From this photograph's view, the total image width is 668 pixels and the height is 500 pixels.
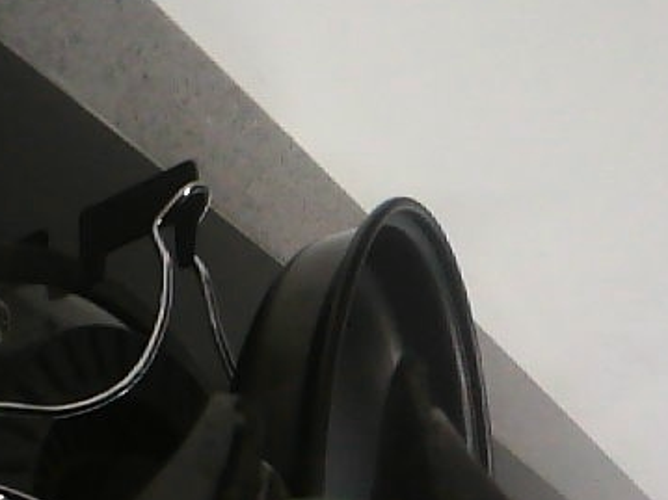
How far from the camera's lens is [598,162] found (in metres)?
0.56

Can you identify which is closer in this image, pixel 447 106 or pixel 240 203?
pixel 240 203

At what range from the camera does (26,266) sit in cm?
29.2

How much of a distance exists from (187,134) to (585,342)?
431 millimetres

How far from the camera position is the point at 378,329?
10.44 inches

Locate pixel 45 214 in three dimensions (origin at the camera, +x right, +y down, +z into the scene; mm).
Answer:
(-105, -13, 334)

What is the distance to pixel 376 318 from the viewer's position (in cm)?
26.4

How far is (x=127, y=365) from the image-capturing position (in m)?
0.29

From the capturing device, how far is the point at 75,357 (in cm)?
27.4

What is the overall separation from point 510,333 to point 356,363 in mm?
502

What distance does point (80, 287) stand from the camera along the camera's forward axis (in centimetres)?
30.8

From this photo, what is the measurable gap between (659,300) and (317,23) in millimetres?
374

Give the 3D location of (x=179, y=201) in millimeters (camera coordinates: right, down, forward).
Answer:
(-49, -15, 288)

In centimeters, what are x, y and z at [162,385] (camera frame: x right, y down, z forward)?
(-5.6, 4.4, 29.6)

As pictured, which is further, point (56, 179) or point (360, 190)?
point (360, 190)

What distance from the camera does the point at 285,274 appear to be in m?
0.20

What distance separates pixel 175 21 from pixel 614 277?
373 mm

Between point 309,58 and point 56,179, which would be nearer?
point 56,179

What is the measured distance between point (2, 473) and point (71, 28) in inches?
8.74

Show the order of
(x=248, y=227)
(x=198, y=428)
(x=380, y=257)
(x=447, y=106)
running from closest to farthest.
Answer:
(x=198, y=428), (x=380, y=257), (x=248, y=227), (x=447, y=106)

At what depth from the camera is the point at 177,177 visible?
0.960 ft

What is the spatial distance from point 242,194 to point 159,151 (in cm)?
6.6

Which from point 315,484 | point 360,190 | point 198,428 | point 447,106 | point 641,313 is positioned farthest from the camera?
point 641,313
